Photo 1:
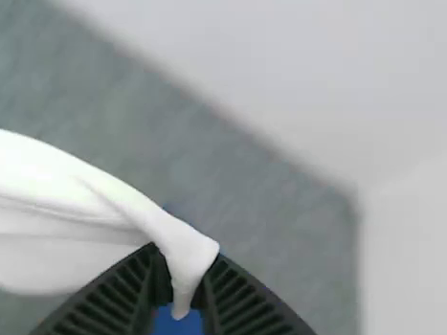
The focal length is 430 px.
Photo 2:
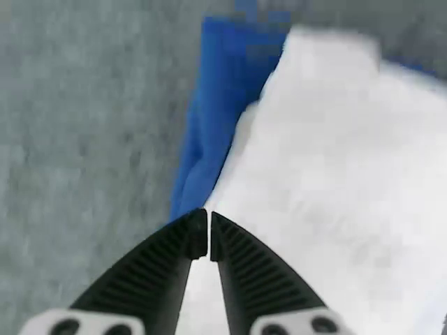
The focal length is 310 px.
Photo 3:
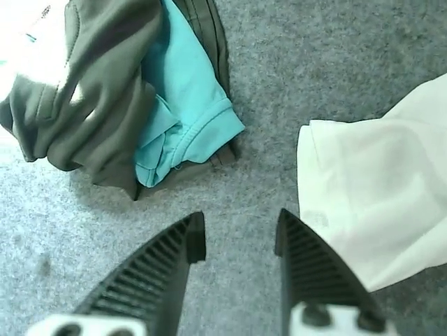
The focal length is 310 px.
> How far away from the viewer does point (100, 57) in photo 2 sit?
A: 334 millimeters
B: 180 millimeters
B
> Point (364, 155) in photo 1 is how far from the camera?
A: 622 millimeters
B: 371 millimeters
A
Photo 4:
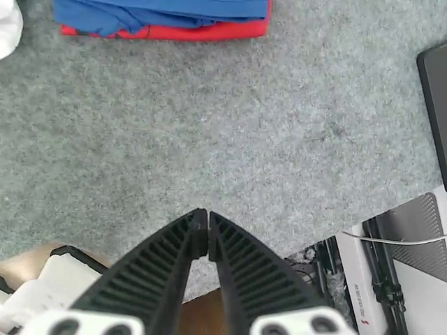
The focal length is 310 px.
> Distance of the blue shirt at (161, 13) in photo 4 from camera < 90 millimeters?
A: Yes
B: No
B
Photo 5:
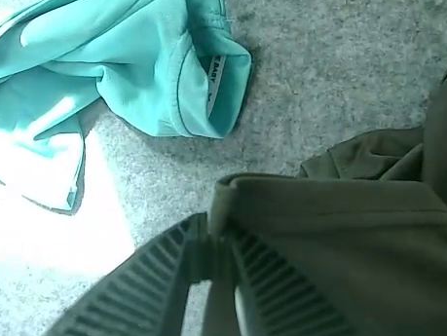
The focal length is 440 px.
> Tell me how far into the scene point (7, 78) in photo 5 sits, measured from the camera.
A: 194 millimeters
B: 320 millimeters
B
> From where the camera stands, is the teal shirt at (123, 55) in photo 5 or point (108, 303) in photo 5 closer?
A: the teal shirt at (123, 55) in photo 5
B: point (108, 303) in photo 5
B
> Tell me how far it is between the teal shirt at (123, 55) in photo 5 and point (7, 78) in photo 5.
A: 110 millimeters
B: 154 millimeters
A
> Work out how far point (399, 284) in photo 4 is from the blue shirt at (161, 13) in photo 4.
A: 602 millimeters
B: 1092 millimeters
B
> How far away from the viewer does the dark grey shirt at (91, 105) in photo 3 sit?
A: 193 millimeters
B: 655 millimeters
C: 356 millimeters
A
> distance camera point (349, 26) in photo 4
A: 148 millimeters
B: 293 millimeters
B
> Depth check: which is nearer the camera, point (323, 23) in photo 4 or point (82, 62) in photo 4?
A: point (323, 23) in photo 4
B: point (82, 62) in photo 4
B
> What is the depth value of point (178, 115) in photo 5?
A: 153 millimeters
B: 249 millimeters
B
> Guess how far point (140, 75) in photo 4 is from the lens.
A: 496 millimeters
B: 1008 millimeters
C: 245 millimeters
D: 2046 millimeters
C
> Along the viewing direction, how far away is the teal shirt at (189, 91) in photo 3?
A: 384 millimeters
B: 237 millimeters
B
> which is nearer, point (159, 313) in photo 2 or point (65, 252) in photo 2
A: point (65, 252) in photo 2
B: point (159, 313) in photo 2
B
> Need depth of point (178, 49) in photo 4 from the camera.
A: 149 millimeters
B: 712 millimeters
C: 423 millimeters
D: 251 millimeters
D
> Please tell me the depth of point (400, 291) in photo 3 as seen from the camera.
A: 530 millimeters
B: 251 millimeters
B
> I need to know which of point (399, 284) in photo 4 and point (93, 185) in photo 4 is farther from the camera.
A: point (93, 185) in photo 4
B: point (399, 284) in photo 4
B
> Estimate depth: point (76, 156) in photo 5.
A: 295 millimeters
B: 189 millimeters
A
